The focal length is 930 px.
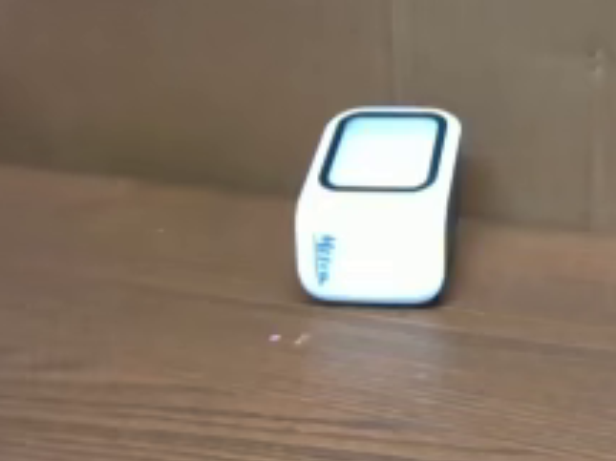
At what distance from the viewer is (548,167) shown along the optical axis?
0.632 metres

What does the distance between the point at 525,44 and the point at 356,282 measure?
0.658 feet

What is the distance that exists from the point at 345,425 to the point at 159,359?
0.129 metres

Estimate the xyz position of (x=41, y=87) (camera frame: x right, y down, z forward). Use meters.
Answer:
(-0.223, -0.123, 0.858)

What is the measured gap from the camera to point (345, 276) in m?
0.551

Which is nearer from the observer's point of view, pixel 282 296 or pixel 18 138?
pixel 282 296

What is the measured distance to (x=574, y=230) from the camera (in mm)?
636

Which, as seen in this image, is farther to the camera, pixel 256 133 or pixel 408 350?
pixel 256 133

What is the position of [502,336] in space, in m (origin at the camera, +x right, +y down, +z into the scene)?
(0.109, 0.059, 0.508)

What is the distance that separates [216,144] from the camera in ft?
2.554

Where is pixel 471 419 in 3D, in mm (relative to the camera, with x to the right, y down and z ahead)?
(79, 91, 438)

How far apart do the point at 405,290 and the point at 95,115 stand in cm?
39.7

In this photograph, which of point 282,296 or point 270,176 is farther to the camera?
point 270,176

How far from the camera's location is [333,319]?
548mm

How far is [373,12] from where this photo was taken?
2.161 ft

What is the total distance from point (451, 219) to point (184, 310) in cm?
17.0

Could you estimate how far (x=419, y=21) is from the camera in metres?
0.641

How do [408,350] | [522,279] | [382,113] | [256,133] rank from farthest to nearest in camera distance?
[256,133] > [382,113] > [522,279] > [408,350]

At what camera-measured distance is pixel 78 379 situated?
517mm

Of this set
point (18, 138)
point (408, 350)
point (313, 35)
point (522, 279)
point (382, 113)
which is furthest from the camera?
point (18, 138)

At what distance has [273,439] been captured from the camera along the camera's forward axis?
0.444 metres

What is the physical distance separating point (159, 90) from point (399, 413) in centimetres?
42.6

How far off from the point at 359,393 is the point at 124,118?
0.427 metres
